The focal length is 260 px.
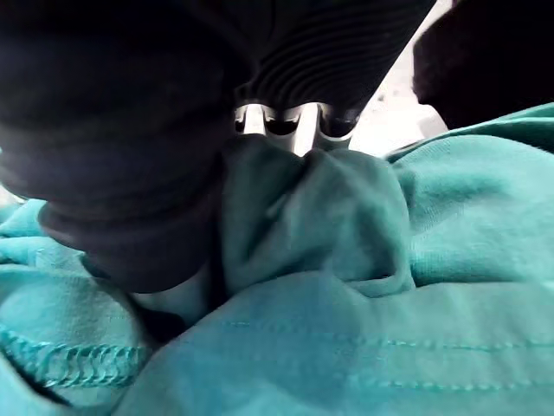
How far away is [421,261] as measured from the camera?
7.1 cm

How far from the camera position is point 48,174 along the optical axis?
4.5 cm

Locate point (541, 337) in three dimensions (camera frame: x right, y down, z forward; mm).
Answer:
(55, 24, 51)

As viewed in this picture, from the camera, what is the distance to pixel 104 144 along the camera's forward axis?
4.3 cm

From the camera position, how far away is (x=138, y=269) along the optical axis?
0.061 metres

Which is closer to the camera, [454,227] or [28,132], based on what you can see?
[28,132]

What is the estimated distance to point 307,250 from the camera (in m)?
0.071

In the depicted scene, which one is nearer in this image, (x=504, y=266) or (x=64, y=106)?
(x=64, y=106)

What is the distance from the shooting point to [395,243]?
0.225 feet

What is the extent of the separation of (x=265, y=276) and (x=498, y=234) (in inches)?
2.41

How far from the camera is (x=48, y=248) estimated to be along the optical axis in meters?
0.075

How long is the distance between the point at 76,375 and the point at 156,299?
23 millimetres

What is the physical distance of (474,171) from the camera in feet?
0.255

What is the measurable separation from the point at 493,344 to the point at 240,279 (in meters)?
0.058

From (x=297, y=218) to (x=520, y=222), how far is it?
0.188 ft

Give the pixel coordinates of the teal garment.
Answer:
(347, 209)

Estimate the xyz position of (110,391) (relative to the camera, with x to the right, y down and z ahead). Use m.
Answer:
(-0.037, 0.040, 0.060)
